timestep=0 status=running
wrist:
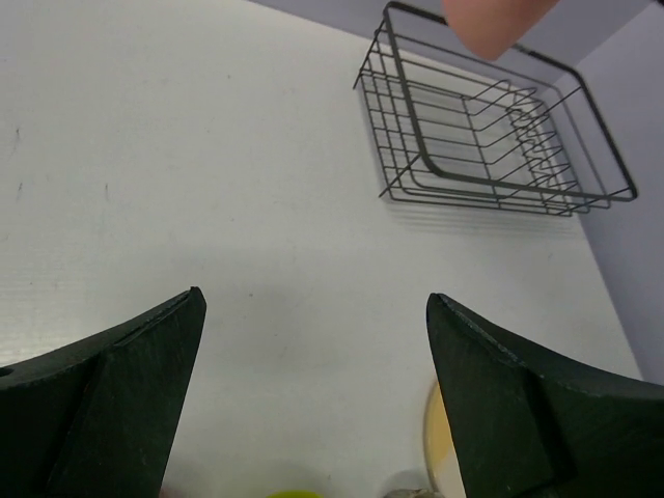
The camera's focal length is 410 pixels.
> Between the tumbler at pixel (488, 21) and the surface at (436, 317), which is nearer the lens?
The surface at (436, 317).
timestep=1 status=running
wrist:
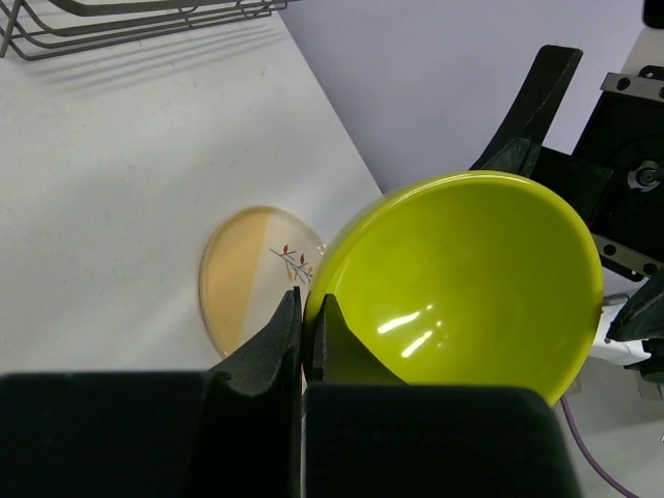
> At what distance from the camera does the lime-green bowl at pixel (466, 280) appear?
About 16.8 centimetres.
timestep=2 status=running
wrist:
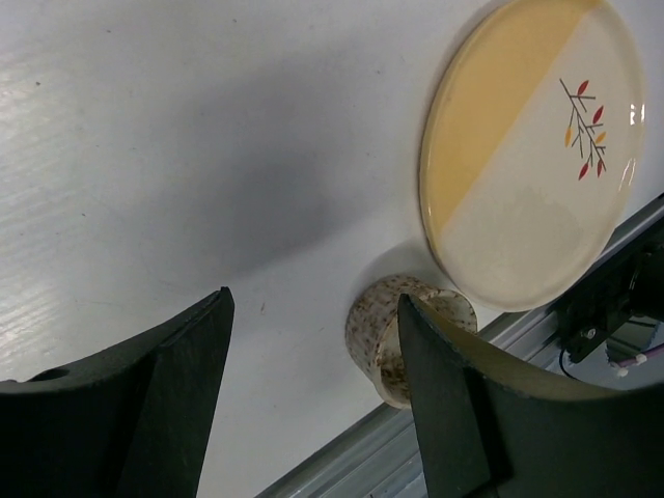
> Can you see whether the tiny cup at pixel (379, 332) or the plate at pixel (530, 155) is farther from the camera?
The plate.
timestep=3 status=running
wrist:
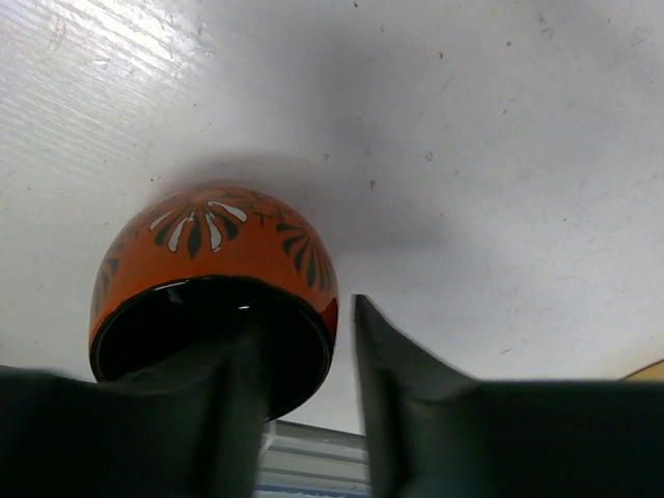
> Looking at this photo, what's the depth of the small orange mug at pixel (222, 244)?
About 11.1 centimetres.
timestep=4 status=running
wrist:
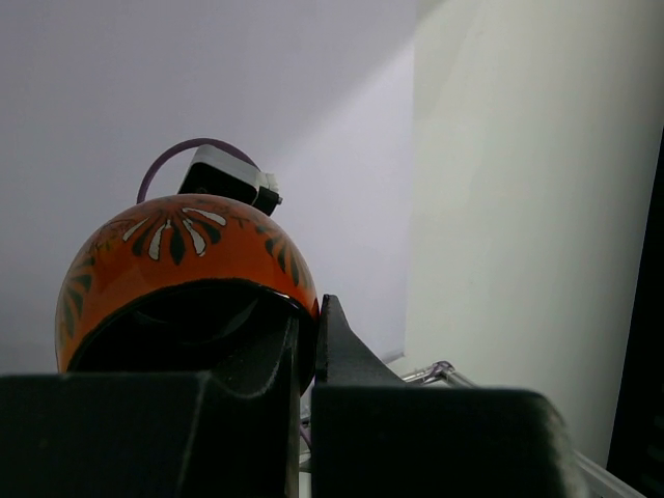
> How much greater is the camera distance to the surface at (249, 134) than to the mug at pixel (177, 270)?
About 62.6 centimetres.
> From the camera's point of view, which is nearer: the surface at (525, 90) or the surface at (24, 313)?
The surface at (24, 313).
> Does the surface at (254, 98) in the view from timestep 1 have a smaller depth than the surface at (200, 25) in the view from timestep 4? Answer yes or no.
Yes.
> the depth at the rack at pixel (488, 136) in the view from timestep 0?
About 67.6 centimetres.
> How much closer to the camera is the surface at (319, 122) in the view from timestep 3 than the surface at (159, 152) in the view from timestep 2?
3.2 centimetres.
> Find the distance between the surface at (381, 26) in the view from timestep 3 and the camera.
About 12.6 centimetres.
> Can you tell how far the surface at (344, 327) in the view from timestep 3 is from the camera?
About 21.0 centimetres.
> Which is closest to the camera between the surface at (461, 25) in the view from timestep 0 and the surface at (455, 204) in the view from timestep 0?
The surface at (461, 25) in the view from timestep 0.
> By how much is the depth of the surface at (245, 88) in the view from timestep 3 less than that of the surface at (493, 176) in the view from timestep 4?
93.3 centimetres.
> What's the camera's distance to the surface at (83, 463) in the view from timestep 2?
About 6.3 centimetres.
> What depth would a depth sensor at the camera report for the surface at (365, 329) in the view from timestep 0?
About 43.3 centimetres.
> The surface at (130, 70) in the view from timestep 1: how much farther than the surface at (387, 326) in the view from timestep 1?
About 22.7 centimetres.
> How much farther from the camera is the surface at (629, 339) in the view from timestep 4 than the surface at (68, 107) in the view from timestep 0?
122.8 centimetres.
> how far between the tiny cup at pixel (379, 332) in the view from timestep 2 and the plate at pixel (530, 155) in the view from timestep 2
About 16.2 centimetres.
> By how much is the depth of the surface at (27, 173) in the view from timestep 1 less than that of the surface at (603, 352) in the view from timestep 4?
122.9 centimetres.
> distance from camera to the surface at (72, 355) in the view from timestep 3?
About 19.6 centimetres.
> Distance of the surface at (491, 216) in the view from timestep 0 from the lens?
About 60.0 centimetres.
